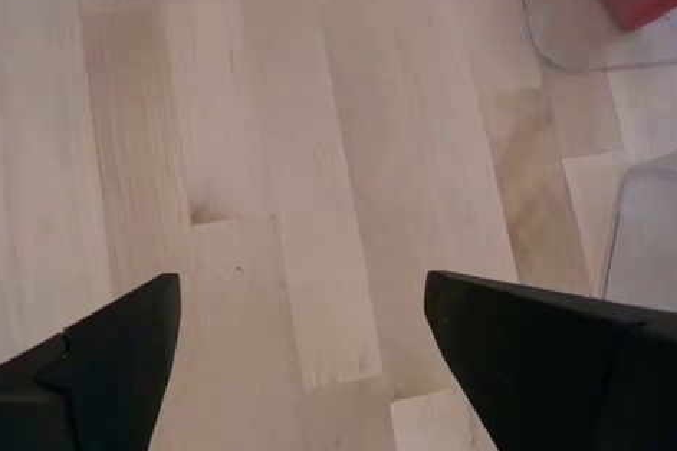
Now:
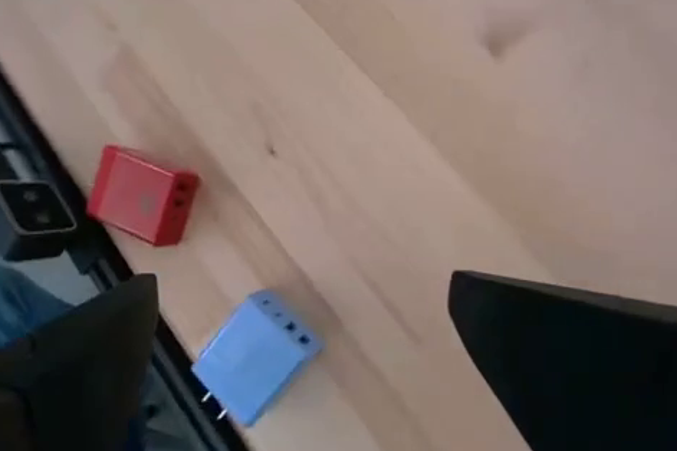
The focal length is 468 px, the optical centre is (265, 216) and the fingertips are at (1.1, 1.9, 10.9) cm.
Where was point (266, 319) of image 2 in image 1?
out of view
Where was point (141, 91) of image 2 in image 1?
out of view
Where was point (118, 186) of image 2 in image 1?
out of view
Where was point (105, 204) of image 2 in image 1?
out of view
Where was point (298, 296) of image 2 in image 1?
out of view
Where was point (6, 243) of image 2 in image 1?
out of view
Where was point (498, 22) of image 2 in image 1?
[215, 195]
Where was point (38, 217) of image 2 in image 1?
out of view
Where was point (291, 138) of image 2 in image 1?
out of view
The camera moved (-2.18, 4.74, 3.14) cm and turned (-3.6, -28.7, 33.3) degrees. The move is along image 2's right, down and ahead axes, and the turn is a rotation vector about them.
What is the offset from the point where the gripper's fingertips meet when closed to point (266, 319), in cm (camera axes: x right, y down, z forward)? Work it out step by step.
Same point in image 1: out of view, so can't triangulate
Depth by eye ~ 24.0 cm
Right of the camera = (x - centre x) * depth / focal length = (266 - 265) * 24.0 / 468 = 0.1 cm
Down from the camera = (y - centre y) * depth / focal length = (319 - 216) * 24.0 / 468 = 5.3 cm
Offset = (right, down, depth) - fingertips = (0.1, 5.3, 24.0) - (1.1, 1.9, 10.9) = (-1.0, 3.4, 13.1) cm
If I closed now, would that point be between the fingertips? no
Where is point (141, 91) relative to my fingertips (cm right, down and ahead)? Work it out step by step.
Same point in image 1: out of view, so can't triangulate
Depth by eye ~ 30.3 cm
Right of the camera = (x - centre x) * depth / focal length = (141 - 265) * 30.3 / 468 = -8.0 cm
Down from the camera = (y - centre y) * depth / focal length = (91 - 216) * 30.3 / 468 = -8.1 cm
Offset = (right, down, depth) - fingertips = (-8.0, -8.1, 30.3) - (1.1, 1.9, 10.9) = (-9.1, -10.0, 19.4) cm
If I closed now, would that point be between the fingertips? no
